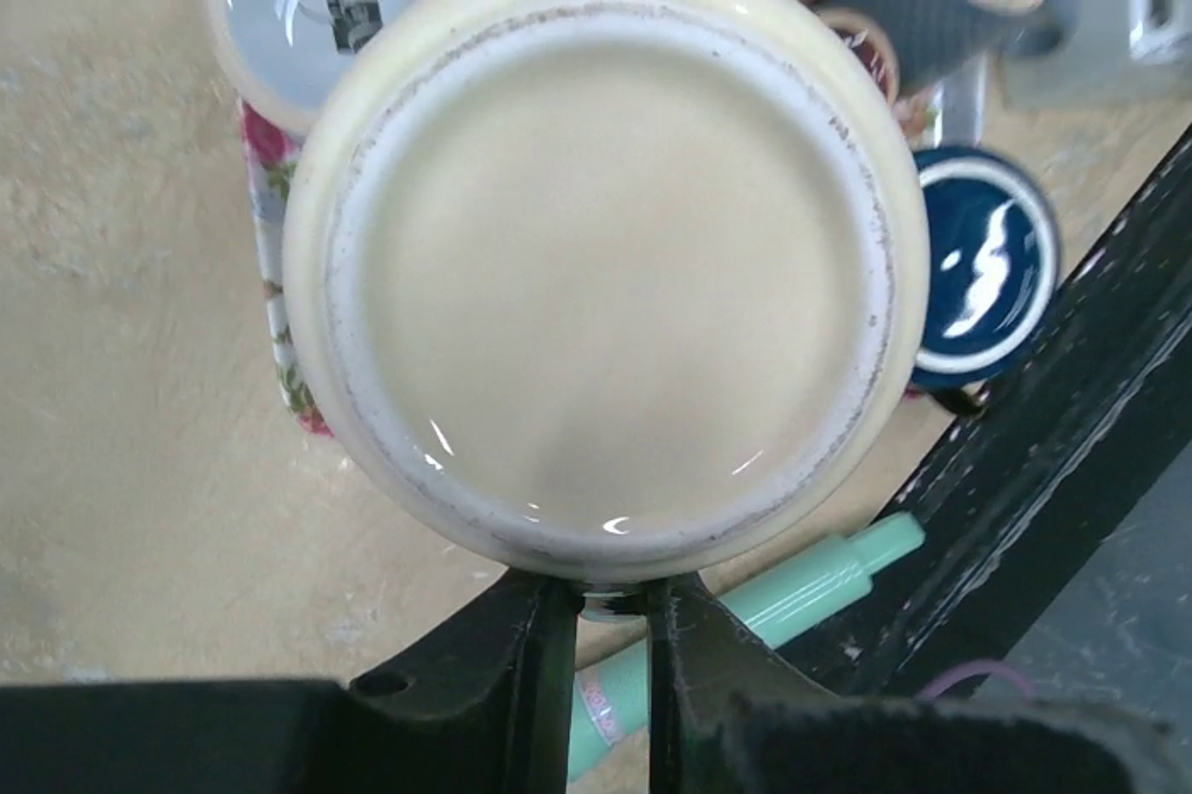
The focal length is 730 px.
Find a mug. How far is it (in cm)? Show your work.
Position in the image: (602, 262)
Edges: (284, 292), (925, 292)
Apparent size = 925 − 284 = 641 px
Actual size ≈ 8.1 cm
Depth = focal length × actual size / apparent size = 730 × 8.1 / 641 = 9.2 cm
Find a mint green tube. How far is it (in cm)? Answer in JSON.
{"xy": [803, 590], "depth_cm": 33.3}
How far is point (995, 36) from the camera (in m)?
0.245
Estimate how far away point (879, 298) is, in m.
0.093
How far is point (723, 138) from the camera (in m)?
0.087
